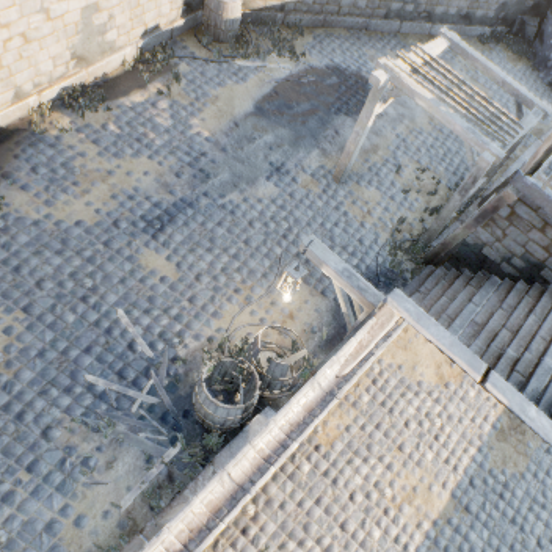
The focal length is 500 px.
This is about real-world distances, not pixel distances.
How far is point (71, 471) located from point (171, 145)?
303 inches

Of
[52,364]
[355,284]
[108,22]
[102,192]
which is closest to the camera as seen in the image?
[355,284]

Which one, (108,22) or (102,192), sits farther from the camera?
(108,22)

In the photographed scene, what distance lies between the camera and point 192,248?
422 inches

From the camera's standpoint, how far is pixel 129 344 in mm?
9060

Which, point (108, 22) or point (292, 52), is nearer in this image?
point (108, 22)

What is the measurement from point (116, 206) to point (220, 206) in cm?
217

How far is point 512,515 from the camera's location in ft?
17.5

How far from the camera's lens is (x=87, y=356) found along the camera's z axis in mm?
8731

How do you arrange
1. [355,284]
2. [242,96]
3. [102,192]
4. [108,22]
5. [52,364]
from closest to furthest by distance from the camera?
1. [355,284]
2. [52,364]
3. [102,192]
4. [108,22]
5. [242,96]

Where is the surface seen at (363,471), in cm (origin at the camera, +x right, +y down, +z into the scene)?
(97, 217, 525)

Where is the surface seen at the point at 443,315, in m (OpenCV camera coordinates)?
(3.46, 0.86, 10.11)

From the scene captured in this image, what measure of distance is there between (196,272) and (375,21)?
12452 millimetres

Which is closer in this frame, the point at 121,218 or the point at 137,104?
the point at 121,218

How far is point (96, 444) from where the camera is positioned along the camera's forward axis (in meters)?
7.87

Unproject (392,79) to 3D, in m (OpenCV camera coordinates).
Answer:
(2.44, -3.95, 10.83)

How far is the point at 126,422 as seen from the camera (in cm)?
818

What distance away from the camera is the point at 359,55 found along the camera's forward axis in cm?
1712

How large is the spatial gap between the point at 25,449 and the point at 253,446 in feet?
14.7

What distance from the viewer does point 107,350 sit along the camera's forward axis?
8.89 m

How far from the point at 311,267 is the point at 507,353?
4499 millimetres

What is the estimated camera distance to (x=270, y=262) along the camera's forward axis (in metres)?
11.0

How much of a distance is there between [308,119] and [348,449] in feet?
35.6
